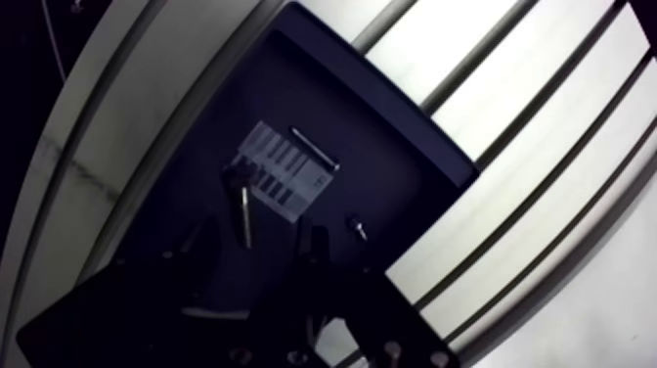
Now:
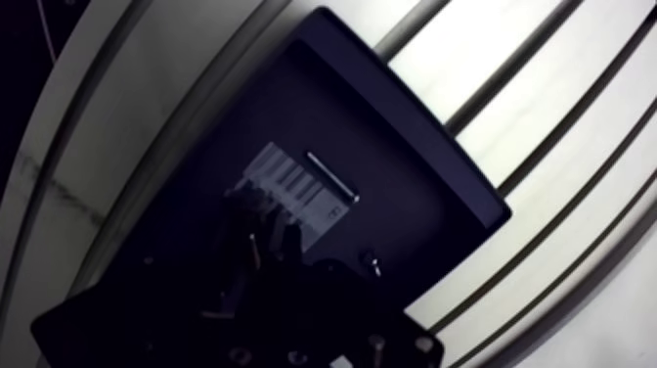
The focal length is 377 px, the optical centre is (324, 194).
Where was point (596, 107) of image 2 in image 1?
[567, 87]
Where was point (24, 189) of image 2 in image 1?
[46, 170]
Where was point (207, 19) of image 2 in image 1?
[213, 16]
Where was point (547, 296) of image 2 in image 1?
[532, 270]
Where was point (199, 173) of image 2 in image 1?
[206, 149]
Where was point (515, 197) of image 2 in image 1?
[492, 171]
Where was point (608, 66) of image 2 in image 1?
[577, 50]
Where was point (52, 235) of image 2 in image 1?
[70, 212]
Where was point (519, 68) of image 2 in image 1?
[489, 53]
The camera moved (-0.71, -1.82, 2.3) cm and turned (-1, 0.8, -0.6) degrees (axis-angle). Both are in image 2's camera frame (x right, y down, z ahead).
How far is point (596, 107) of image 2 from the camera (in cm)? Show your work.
Same point in image 1: (567, 87)
Lens distortion: too large to triangulate
Depth by eye: about 17.1 cm
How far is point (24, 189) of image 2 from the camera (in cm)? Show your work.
Same point in image 1: (46, 170)
Lens distortion: too large to triangulate
Depth by eye: about 16.9 cm
